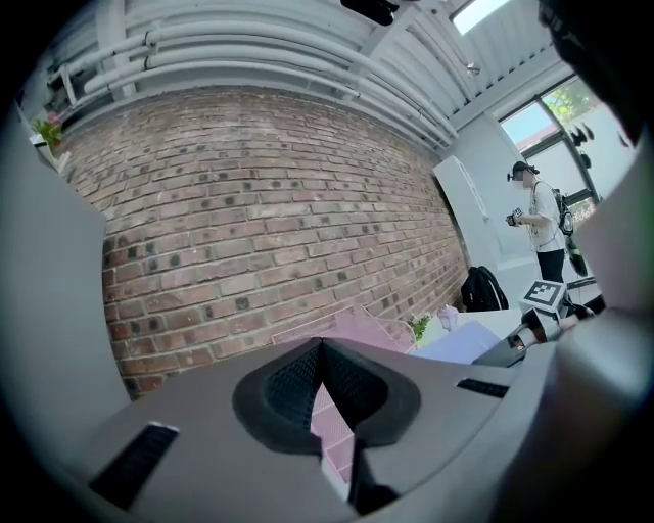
Operator: What's the z-distance of point column 213, row 288 from the camera?
Robot: 39.6 cm
Operator: is the camera less than 100 cm away from point column 355, row 281
Yes or no?
Robot: yes
Operator: Give me the range from the camera to point column 230, row 262.
Robot: 43.4 cm
Operator: camera to point column 388, row 288 distance pls
Robot: 68.2 cm
Operator: From where this photo was taken, how far away is point column 389, row 312?
Robot: 65.5 cm
